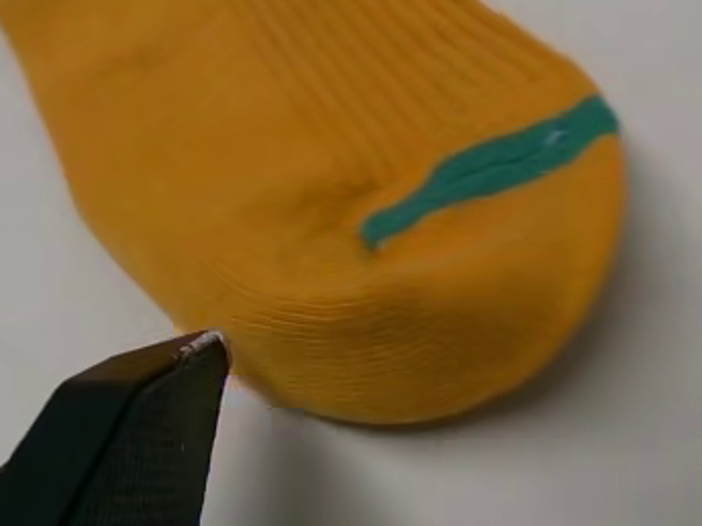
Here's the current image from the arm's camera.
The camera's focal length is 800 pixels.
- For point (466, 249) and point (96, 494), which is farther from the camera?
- Point (466, 249), it's more distant.
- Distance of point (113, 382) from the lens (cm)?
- Roughly 7.8 cm from the viewpoint.
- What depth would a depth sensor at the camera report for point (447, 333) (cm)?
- The camera is 9.6 cm from point (447, 333).
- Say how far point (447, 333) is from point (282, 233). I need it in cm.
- Roughly 3.1 cm in a straight line.
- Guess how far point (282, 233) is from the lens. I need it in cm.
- Approximately 11.5 cm.
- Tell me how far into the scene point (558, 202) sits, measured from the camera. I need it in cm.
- That's 10.0 cm.
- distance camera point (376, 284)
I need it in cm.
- Close to 9.7 cm.
